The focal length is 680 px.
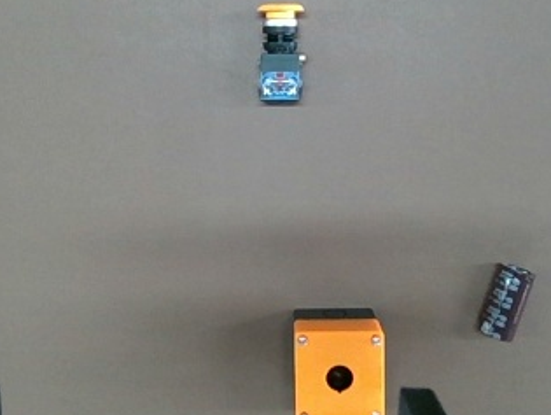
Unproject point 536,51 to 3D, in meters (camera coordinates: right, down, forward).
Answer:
(0.222, -0.134, 0.576)

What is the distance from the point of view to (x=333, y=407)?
1.850 ft

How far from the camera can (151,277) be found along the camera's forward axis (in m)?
0.61

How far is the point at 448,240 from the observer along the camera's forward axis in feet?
1.98

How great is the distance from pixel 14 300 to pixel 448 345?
1.297ft

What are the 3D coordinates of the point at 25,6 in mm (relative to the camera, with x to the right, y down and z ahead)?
(-220, -177, 575)

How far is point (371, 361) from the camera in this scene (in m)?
0.56

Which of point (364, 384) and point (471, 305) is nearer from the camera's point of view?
point (364, 384)

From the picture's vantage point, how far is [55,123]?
1.942 feet

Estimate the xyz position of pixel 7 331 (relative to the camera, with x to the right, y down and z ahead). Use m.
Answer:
(-0.248, 0.114, 0.624)

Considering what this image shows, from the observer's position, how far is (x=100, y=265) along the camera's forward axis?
0.61 metres

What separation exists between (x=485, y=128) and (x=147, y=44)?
30.2cm

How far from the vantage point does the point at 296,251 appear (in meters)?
0.61

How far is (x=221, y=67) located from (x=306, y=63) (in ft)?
0.24

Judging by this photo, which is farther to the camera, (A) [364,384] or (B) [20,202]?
(B) [20,202]

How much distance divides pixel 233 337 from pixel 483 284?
227mm

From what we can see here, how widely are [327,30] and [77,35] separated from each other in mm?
219

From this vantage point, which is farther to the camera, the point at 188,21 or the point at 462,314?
the point at 462,314

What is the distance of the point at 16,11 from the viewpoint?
576mm

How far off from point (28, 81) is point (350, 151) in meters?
0.29

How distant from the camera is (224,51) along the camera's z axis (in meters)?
0.58
